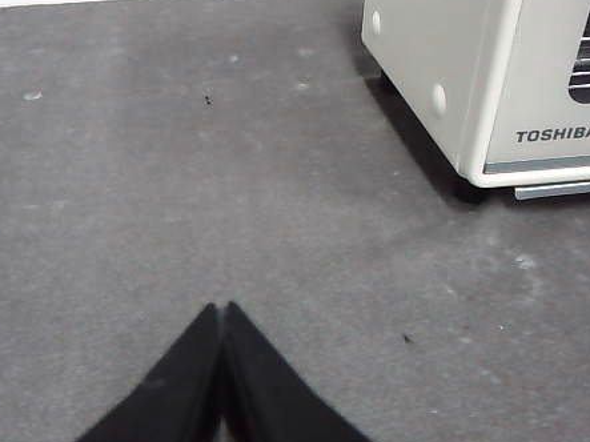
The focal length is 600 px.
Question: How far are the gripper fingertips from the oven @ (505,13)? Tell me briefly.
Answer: The straight-line distance between the gripper tips and the oven @ (505,13) is 21.3 centimetres.

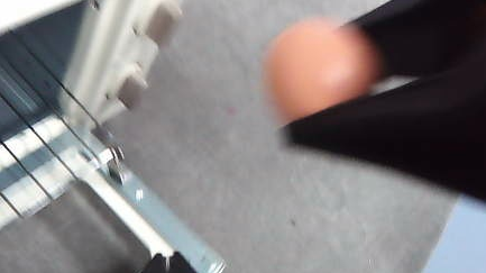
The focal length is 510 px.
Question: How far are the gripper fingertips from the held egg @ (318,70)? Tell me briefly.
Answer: The straight-line distance between the gripper tips and the held egg @ (318,70) is 9.7 centimetres.

